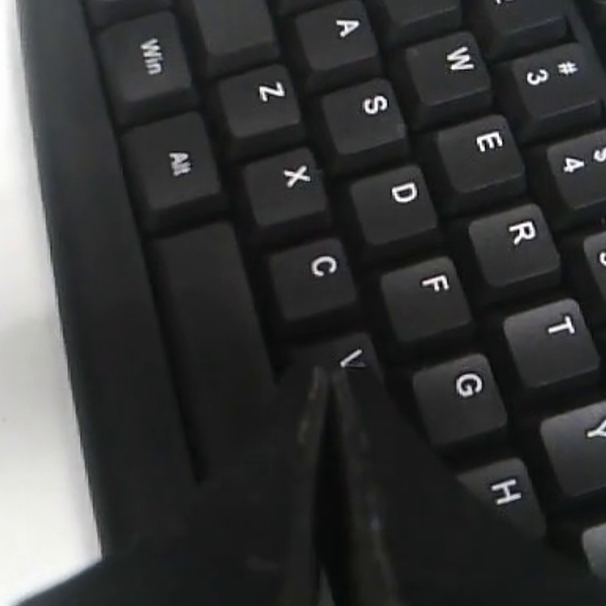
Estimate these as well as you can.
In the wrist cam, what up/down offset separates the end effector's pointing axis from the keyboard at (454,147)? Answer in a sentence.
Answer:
The TCP, moving up or down in the tool frame to center on the keyboard at (454,147), needs to go 4 cm up.
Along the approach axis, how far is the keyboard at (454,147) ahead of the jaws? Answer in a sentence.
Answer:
In the gripper's forward direction, the gap from the tips to the keyboard at (454,147) measures 5 cm.
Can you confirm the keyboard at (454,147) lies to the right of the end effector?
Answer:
Yes.
